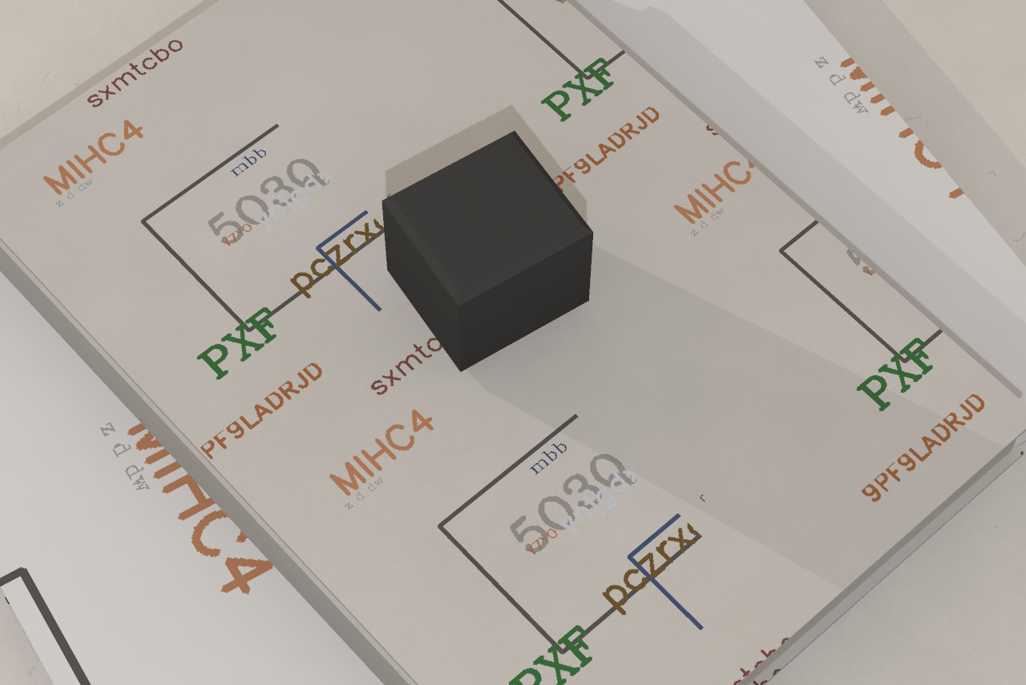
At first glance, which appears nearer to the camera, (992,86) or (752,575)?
(752,575)

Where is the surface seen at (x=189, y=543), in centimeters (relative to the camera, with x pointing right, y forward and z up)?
(-6.4, 47.0, -4.0)

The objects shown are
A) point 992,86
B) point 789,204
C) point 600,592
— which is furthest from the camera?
point 992,86

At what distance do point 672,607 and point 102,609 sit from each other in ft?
0.365

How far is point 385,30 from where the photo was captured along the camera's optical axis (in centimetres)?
51.1

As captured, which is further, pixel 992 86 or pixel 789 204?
pixel 992 86

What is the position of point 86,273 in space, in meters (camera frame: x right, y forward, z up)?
(-0.086, 0.481, 0.014)

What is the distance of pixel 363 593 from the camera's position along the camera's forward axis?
1.466 feet

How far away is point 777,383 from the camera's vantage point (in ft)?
1.540

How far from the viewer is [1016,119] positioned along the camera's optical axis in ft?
1.748

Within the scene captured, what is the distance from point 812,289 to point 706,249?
0.023 meters

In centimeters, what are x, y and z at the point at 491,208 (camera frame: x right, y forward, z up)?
(-0.4, 45.5, 2.6)

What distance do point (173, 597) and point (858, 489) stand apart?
0.135 meters

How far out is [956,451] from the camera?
18.19 inches

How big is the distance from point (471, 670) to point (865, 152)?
0.501 ft

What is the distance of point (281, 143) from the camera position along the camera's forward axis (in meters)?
0.497

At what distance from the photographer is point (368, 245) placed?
485 mm

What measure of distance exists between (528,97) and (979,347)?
0.108 m

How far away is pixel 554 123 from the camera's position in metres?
0.500

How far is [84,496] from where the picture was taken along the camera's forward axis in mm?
475

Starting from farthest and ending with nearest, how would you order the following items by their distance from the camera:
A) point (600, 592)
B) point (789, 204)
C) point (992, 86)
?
point (992, 86) → point (789, 204) → point (600, 592)

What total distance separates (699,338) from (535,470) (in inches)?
1.73

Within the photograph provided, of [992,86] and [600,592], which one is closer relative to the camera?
[600,592]
